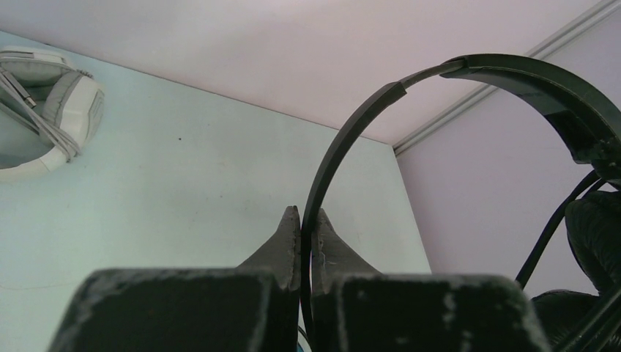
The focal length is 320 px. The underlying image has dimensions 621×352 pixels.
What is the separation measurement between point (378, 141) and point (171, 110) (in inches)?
24.38

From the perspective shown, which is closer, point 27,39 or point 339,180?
point 27,39

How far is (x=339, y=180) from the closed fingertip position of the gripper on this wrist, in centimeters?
65.9

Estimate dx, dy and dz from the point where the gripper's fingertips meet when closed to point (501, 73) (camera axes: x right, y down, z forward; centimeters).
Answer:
(6.9, -5.4, -3.9)

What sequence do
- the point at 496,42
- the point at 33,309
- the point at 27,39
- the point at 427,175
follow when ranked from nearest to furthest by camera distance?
the point at 33,309 → the point at 27,39 → the point at 496,42 → the point at 427,175

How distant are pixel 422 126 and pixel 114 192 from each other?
0.823 m

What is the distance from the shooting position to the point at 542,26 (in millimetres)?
676

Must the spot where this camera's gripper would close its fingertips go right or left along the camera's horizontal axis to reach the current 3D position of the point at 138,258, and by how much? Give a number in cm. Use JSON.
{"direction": "left", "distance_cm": 25.7}

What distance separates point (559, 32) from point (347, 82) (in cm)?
47.9

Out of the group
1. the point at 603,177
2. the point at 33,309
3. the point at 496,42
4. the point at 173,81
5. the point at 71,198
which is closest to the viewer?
the point at 603,177

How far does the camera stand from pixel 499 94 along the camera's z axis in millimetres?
818

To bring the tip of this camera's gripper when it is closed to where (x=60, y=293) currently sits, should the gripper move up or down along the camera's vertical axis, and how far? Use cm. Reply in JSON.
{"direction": "down", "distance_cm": 13.1}

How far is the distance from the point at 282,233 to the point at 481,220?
0.839m

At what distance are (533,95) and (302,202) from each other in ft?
1.955

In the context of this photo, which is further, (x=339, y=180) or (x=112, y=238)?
(x=339, y=180)

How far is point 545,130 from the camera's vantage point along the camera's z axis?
0.725m

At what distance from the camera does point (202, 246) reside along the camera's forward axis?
527mm

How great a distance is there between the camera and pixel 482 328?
1.22 inches

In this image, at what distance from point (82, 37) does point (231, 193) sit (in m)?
0.369

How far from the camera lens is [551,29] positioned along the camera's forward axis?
2.268 feet

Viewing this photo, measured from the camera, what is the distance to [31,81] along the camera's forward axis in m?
0.414

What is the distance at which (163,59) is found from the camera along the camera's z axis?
60.2 cm

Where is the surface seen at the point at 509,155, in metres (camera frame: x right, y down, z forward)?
(0.489, -0.052, 0.778)

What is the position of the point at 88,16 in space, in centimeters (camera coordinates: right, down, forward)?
(-36.5, -26.1, 50.7)

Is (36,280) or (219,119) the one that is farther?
(219,119)

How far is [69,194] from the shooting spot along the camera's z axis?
0.449 meters

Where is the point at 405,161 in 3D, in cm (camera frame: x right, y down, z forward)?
(30.2, -4.9, 102.9)
